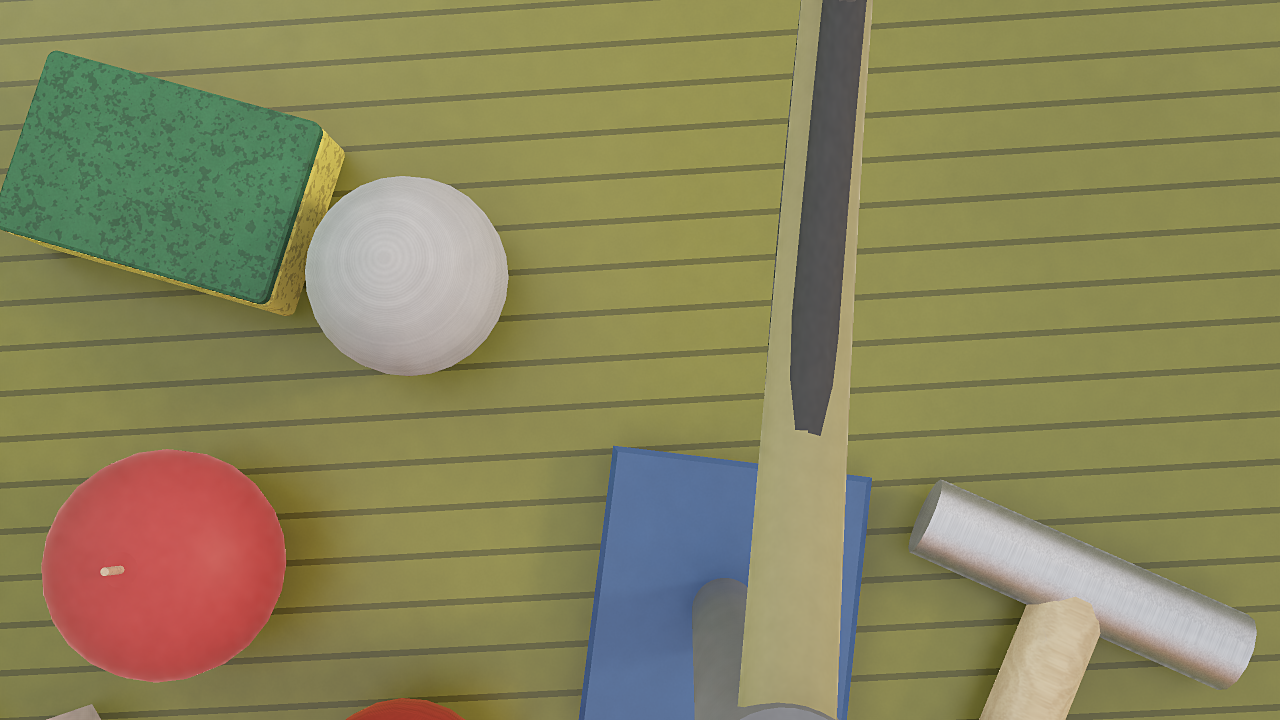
Point (941,448) sits 442 millimeters from the camera.
From where the picture was taken, the sponge at (170,182) is about 428 millimeters away.
The hammer at (1073,605) is at a depth of 410 millimeters.
The distance of the ball at (406,275) from the sponge at (170,182) is about 102 millimeters.
The actual distance between the hammer at (1073,605) and point (221,133) is close to 325 millimeters.
